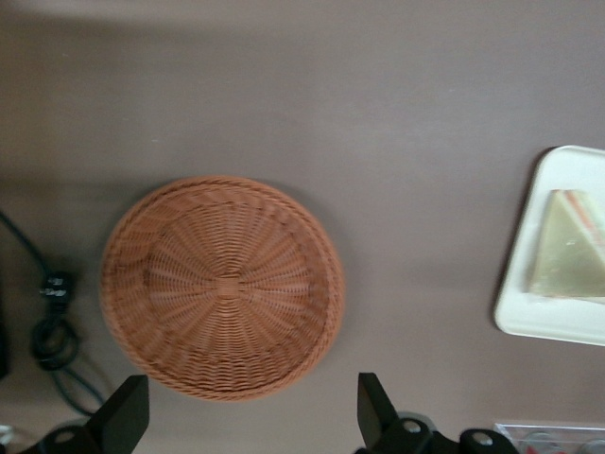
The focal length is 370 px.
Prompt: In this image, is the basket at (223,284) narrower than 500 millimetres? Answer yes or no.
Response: yes

